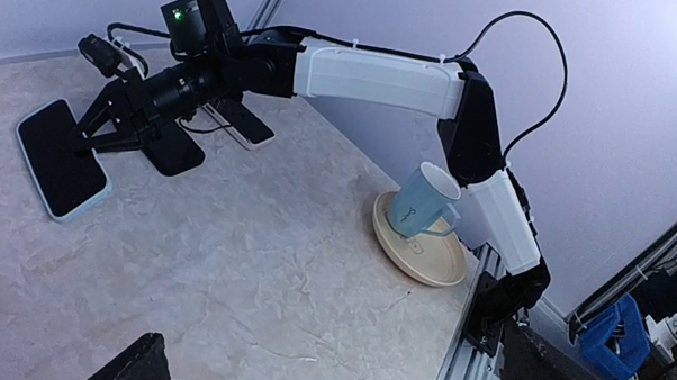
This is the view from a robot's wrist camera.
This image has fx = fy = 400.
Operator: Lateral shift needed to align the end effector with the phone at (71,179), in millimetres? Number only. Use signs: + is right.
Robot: -278
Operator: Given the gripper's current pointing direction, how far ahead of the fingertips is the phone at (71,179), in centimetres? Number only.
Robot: 25.7
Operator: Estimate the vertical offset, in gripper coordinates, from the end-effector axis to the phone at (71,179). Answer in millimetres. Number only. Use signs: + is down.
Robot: 91
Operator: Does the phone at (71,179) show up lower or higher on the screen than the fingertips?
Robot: higher
